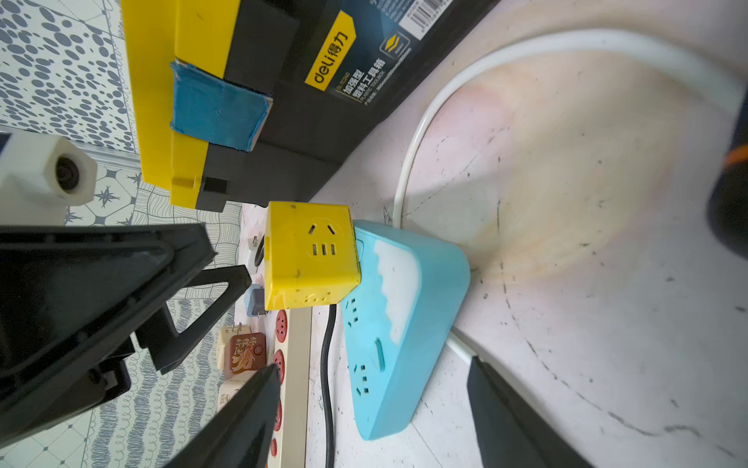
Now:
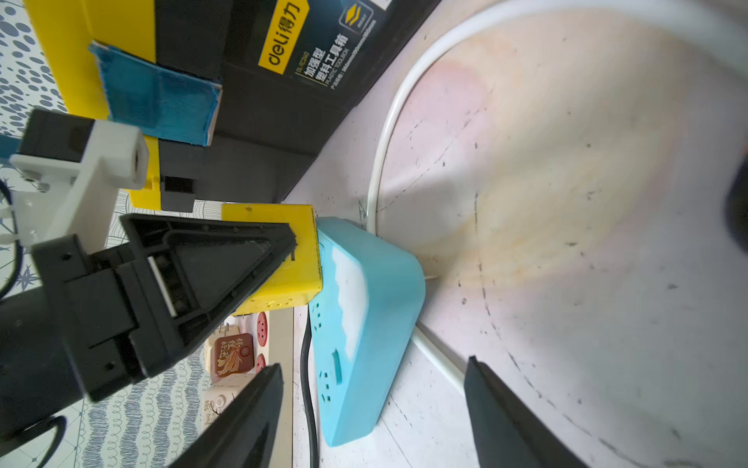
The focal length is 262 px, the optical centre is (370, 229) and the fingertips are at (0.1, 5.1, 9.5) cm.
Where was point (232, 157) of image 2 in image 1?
[267, 162]
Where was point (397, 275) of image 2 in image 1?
[445, 263]
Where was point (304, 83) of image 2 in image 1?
[341, 99]
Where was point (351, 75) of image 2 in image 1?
[384, 93]
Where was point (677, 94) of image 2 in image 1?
[673, 122]
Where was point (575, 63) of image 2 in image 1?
[589, 93]
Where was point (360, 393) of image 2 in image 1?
[402, 382]
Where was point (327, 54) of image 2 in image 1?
[365, 75]
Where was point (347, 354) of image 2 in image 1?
[393, 341]
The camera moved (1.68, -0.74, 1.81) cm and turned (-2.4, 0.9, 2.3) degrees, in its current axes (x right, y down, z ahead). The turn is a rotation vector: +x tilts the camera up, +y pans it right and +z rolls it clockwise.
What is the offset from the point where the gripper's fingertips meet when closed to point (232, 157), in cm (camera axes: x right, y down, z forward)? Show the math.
Same point in image 1: (267, 162)
Lens distortion: small
Without the rotation = (267, 162) rotated by (2.4, -0.9, -2.3) degrees = (258, 154)
Parallax in x = 258 - 232 = 26 px
Pixels from centre = 258 - 370 = -112 px
Depth = (focal length * move right - pixels from centre * move ahead) / parallax = (262 * 1.68 - (-112) * 1.81) / 26 = (440.16 - (-202.72)) / 26 = 642.88 / 26 = 24.7 cm
Right of the camera ~ -13.0 cm
Down from the camera ~ -6.3 cm
From the fingertips = (right, down, depth) - fingertips = (-13.0, -6.3, 24.7) - (0.1, 5.1, 9.5) = (-13.1, -11.4, 15.2) cm
Would the fingertips close on that exact spot? no
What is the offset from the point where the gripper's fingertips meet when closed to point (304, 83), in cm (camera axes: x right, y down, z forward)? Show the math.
Same point in image 1: (341, 99)
Lens distortion: small
Without the rotation = (341, 99) rotated by (2.4, -0.9, -2.3) degrees = (331, 86)
Parallax in x = 331 - 304 = 27 px
Pixels from centre = 331 - 370 = -39 px
Depth = (focal length * move right - pixels from centre * move ahead) / parallax = (262 * 1.68 - (-39) * 1.81) / 27 = (440.16 - (-70.59)) / 27 = 510.75 / 27 = 18.9 cm
Right of the camera ~ -4.8 cm
Down from the camera ~ -9.8 cm
From the fingertips = (right, down, depth) - fingertips = (-4.8, -9.8, 18.9) - (0.1, 5.1, 9.5) = (-4.9, -14.9, 9.4) cm
Would the fingertips close on that exact spot? no
